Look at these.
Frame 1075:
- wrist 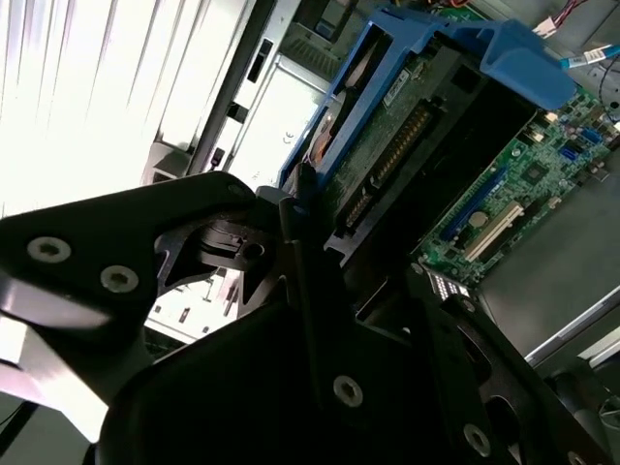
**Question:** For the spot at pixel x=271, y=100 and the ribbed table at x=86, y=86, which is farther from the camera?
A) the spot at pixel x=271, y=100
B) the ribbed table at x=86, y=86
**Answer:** B

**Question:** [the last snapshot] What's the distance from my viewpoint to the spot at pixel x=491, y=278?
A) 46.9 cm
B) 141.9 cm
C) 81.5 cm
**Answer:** A

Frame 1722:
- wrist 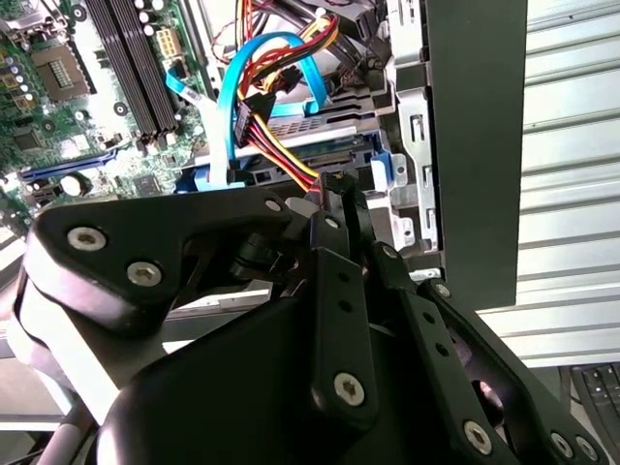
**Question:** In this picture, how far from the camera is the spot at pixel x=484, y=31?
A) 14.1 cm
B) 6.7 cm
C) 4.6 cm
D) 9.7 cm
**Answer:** A

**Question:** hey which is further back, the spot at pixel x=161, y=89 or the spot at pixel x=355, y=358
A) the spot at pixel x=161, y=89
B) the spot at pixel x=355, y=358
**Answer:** A

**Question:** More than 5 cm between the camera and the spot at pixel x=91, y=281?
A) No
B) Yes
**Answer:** B

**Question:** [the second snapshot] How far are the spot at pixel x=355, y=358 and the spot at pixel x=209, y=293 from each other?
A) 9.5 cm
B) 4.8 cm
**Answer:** B

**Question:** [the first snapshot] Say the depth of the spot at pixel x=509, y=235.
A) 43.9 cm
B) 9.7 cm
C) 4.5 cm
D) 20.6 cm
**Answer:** A

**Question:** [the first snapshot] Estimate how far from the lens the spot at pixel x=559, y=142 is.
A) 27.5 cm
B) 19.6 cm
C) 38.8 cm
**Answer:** C

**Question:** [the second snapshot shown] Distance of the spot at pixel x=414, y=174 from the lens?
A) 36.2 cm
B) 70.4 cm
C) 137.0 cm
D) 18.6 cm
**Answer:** D

